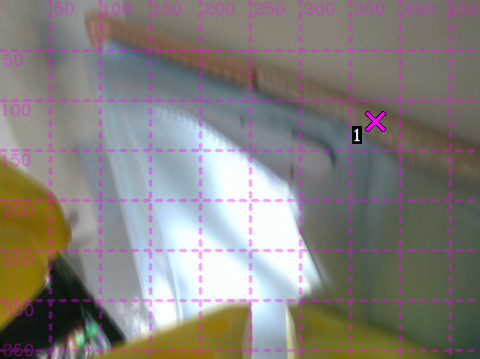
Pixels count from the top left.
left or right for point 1 Easy: right.
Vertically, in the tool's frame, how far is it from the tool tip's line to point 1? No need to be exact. A correction of 52mm up.
